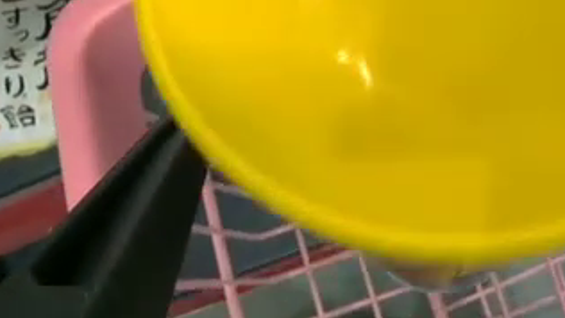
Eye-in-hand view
camera depth of the surface at column 79, row 174 (centimeters) = 17.4
estimated depth of the surface at column 97, row 58 (centimeters) = 18.5
point-to-point distance the surface at column 79, row 174–the surface at column 97, row 58 (centimeters) = 3.6
the surface at column 102, row 311 camera distance (centimeters) = 8.3
closest to lens, the surface at column 99, row 129 or the surface at column 301, row 309 = surface at column 99, row 129
distance camera to the surface at column 120, row 56 (centimeters) = 19.1
camera range to the surface at column 197, row 313 (centimeters) = 92.6
